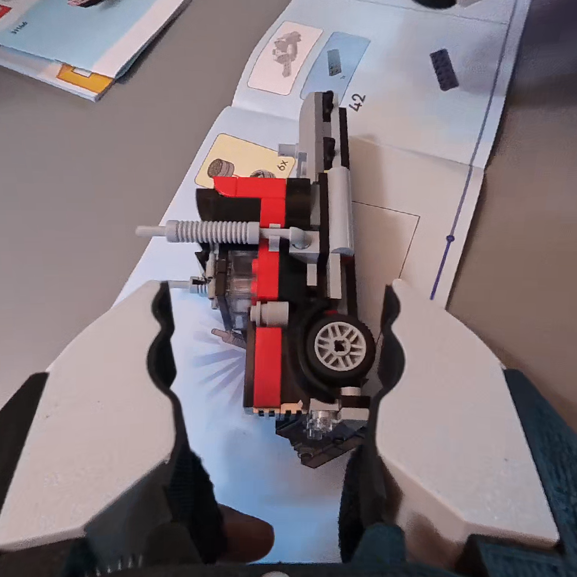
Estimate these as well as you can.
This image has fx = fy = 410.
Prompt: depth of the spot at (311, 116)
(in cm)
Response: 16.9

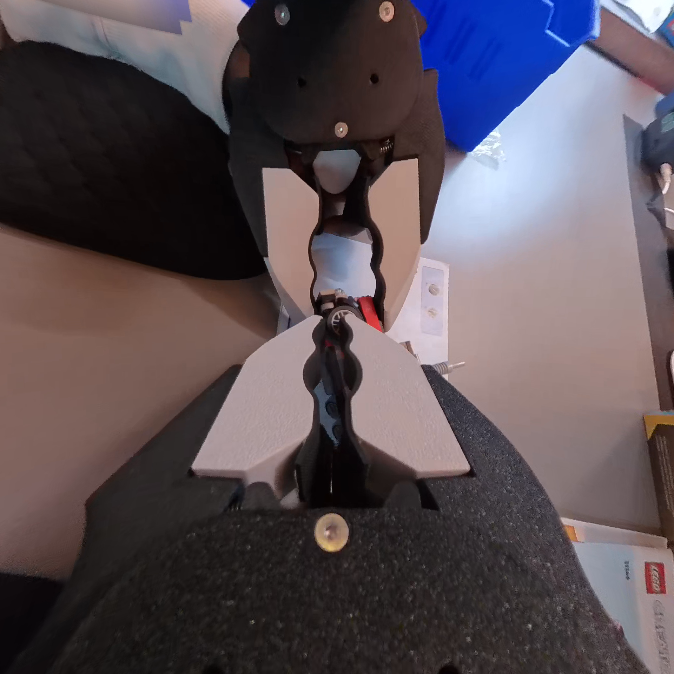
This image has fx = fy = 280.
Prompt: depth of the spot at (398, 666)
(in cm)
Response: 3.7

